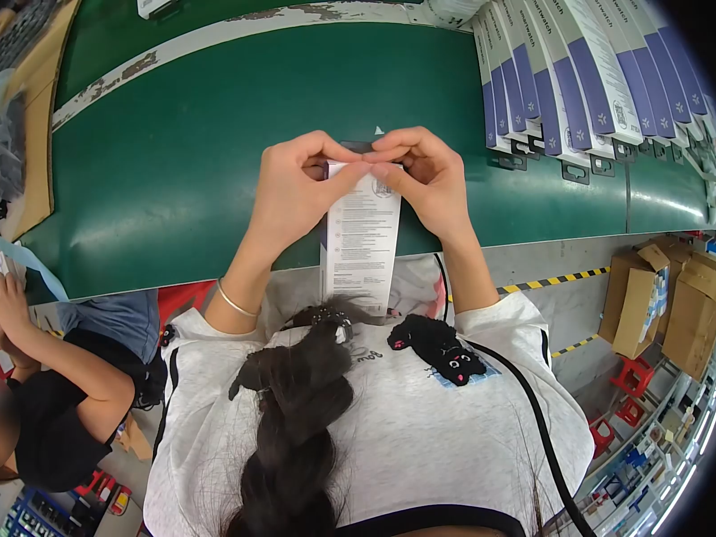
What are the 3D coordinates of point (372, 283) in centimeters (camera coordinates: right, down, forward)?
(1.6, 1.6, 29.9)

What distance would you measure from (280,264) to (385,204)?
0.445ft

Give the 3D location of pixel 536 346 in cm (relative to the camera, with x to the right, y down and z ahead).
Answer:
(21.6, 9.0, 26.9)

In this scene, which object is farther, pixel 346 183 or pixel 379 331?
pixel 379 331

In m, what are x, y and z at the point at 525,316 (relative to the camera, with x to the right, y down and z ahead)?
(0.234, 0.063, 0.325)

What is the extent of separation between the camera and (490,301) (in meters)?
0.310

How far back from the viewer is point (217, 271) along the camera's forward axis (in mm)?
287

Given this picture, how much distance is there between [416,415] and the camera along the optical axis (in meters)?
0.164

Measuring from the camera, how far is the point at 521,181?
31.4cm

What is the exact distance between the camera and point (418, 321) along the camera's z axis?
0.255 meters

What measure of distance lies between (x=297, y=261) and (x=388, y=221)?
0.366ft

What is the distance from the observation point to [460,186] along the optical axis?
229 mm

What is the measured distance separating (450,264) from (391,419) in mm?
195

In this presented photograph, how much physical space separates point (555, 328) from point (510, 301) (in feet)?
4.727

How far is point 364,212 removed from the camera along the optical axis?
259 mm

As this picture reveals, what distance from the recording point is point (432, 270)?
46.4 cm

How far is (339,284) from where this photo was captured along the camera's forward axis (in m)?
0.293

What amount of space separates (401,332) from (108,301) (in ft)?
2.120

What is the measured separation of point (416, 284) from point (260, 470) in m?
0.343
